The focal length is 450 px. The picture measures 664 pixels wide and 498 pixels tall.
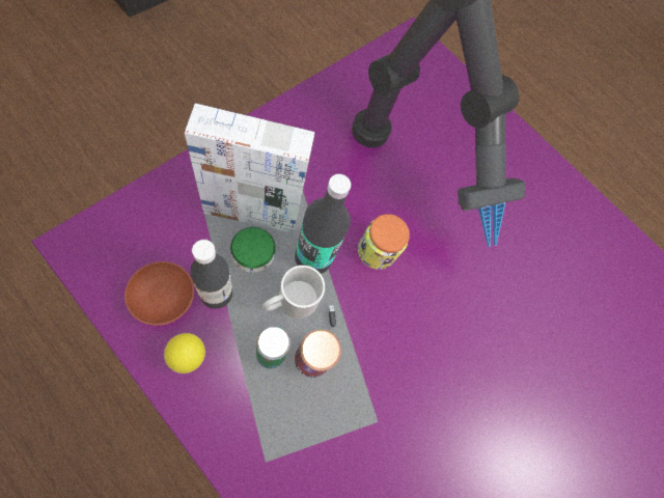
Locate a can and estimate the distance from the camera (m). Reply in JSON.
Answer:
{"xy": [272, 347], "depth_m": 0.691}

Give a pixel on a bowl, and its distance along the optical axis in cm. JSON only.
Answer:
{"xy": [159, 293], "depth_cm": 82.0}

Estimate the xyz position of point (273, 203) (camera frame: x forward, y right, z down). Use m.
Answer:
(0.803, -0.105, -0.081)

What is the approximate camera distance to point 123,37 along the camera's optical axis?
81.86 inches

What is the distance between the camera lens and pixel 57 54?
199.0cm

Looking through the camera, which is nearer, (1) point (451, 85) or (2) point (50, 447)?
(1) point (451, 85)

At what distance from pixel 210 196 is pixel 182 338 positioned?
0.847 ft

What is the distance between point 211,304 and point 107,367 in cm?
101.0

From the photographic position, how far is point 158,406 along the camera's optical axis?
75.7 cm

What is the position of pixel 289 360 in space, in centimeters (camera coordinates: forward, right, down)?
(81.8, -7.7, 20.4)

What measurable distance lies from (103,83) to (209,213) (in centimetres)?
148.5

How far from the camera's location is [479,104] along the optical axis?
0.751 m

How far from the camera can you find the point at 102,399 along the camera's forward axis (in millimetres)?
1530

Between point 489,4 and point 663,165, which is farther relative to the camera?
point 663,165

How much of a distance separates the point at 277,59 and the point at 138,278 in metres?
1.683

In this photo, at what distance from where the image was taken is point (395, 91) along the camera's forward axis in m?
0.869

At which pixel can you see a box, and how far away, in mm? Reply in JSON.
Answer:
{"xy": [248, 166], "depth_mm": 700}

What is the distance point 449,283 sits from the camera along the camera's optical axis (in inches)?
36.44

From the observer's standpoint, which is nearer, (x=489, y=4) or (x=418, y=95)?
(x=489, y=4)

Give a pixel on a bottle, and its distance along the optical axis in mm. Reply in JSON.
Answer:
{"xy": [324, 226], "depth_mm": 694}

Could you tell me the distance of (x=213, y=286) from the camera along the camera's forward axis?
0.702 metres
